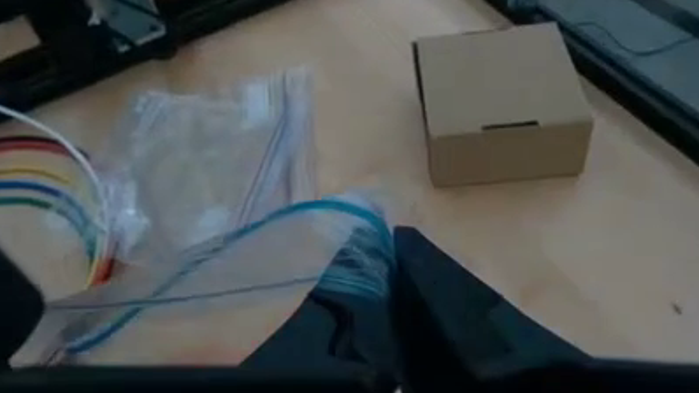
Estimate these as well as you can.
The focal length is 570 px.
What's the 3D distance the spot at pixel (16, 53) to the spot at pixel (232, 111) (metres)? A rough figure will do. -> 0.27 metres.
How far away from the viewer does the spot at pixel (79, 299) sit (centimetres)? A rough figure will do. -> 39 centimetres.
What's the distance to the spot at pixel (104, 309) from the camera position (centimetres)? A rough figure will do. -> 38 centimetres.
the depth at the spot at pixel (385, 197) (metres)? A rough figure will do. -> 0.41 metres.
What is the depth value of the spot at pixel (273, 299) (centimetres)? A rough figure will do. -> 37 centimetres.
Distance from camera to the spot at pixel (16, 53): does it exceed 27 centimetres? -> Yep.
